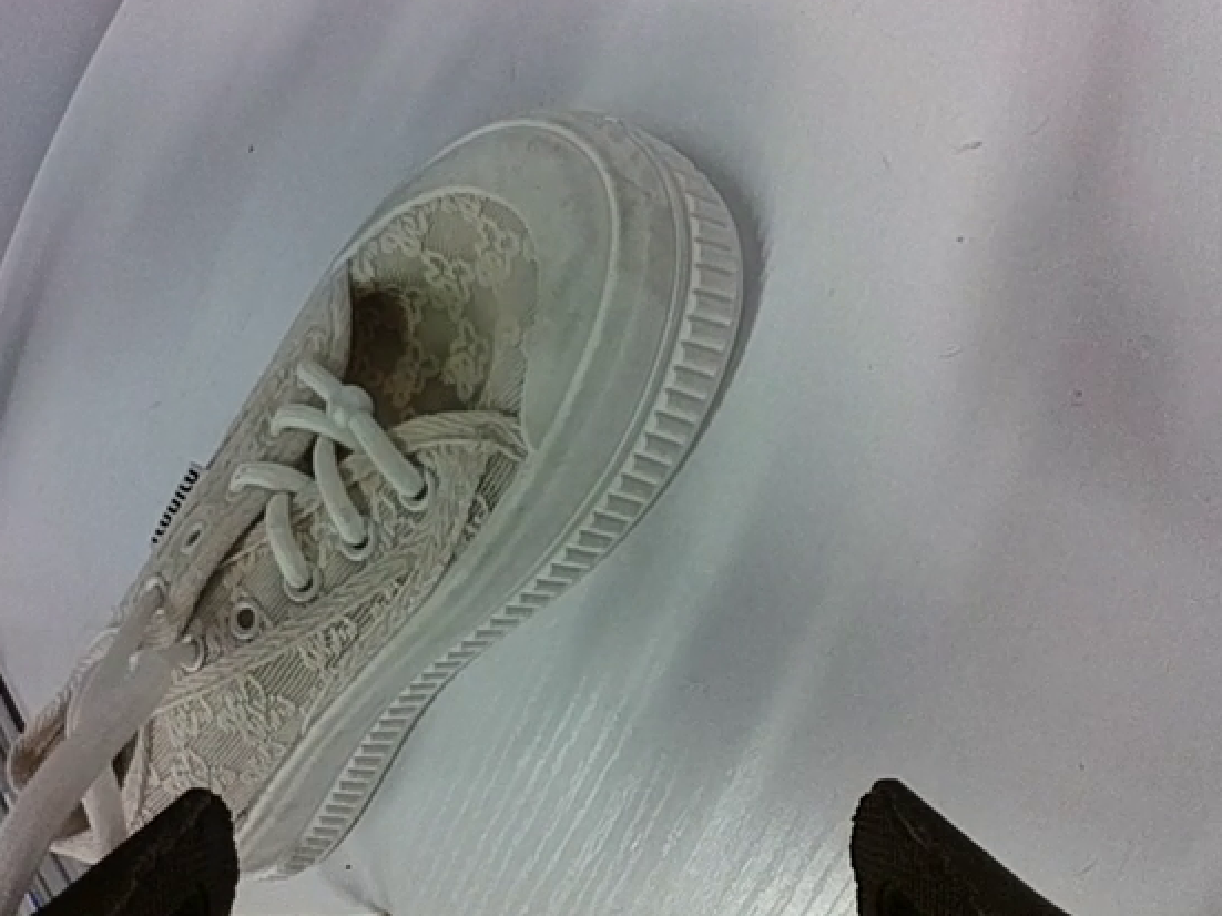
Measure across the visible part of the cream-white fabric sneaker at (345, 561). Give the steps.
Real span ≈ 8.0 cm
Edge pixels: (206, 466), (477, 651)
Span in pixels = √((477 - 206)² + (651 - 466)²) = 328 px
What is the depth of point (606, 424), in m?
0.145
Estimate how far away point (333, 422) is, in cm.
15.7
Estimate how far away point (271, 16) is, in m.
0.324
